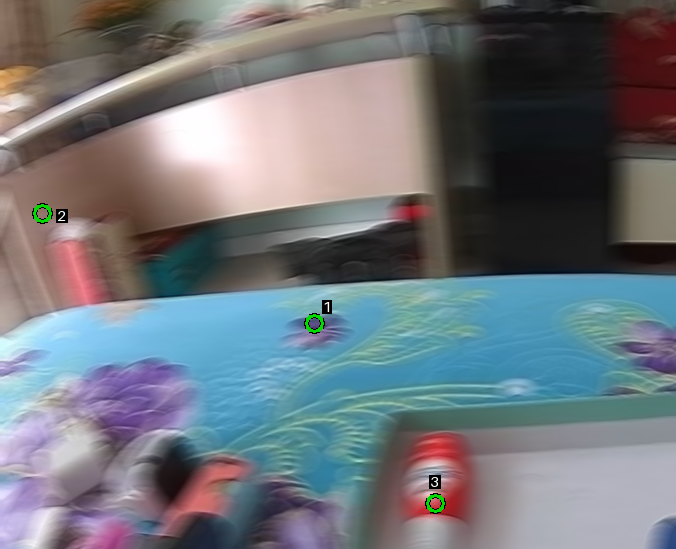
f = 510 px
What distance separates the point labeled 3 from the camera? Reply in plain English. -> It's 19.4 centimetres away.
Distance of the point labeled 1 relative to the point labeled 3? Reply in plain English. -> Just about 21.1 centimetres.
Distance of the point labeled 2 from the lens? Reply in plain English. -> Around 141.7 centimetres.
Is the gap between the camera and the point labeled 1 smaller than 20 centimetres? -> No.
